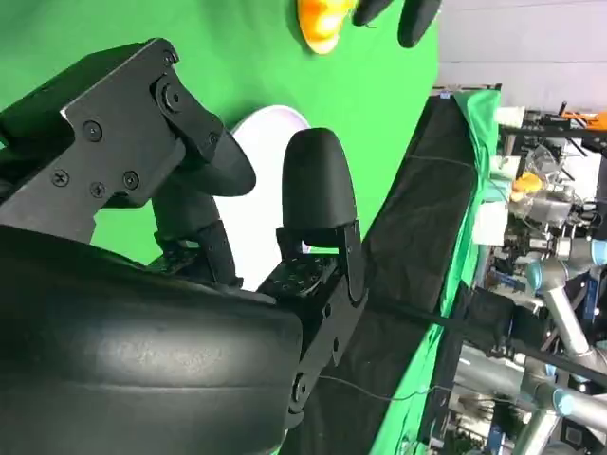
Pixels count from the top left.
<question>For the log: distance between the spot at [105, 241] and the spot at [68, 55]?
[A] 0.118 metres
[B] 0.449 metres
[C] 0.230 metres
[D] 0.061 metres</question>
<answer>A</answer>
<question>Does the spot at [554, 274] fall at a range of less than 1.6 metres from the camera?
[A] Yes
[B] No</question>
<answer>A</answer>
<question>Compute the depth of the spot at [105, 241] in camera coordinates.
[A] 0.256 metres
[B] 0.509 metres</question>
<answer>A</answer>
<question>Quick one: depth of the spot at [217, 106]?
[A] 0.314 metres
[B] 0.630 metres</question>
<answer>A</answer>
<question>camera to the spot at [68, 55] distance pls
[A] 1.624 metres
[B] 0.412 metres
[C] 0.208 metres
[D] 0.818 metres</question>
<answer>C</answer>
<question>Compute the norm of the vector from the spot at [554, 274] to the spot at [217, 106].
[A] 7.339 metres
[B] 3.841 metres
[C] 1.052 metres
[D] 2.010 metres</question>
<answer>C</answer>
